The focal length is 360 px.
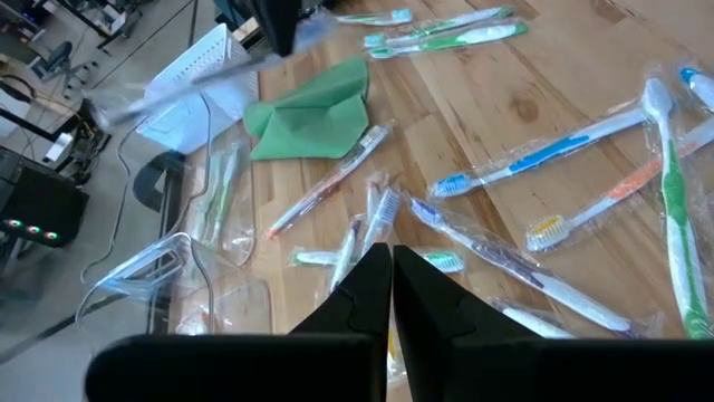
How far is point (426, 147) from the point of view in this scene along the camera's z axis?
36.1cm

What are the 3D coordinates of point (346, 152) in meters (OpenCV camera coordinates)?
(-0.014, -0.058, 0.407)

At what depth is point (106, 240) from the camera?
2611 mm

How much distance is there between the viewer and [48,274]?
286.7cm

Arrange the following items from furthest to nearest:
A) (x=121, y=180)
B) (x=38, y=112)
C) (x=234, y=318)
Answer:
(x=38, y=112)
(x=121, y=180)
(x=234, y=318)

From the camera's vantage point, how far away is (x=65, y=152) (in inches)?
136.17

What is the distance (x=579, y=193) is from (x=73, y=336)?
9.529 ft

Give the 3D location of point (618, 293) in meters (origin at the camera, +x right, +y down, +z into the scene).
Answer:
(0.163, 0.056, 0.224)

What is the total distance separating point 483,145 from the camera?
32.7cm

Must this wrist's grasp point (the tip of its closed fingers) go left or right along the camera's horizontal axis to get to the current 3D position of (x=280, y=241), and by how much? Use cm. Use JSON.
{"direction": "left", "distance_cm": 9.9}

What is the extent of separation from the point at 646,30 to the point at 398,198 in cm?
24.6

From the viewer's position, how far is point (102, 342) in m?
2.048

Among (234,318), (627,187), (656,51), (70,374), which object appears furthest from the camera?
(70,374)

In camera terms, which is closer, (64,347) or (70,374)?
(70,374)

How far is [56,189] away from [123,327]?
67.26 inches

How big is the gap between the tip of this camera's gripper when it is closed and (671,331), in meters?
0.200

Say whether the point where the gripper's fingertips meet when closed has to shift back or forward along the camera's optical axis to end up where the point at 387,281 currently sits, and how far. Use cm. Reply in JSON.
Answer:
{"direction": "back", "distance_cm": 2.9}

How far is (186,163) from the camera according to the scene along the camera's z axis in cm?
61.0

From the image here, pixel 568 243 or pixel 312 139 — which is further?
pixel 312 139

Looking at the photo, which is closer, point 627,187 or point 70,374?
point 627,187

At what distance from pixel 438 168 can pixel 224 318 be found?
28.3 centimetres

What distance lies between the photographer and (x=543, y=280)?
245mm

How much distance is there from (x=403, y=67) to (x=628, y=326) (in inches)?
13.51

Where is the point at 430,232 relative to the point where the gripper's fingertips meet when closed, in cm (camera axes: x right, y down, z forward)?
(5.1, 0.6, 20.2)

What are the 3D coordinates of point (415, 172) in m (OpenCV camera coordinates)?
(0.055, -0.031, 0.354)

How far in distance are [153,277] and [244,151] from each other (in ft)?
0.737

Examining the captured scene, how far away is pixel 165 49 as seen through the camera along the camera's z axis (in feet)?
12.057
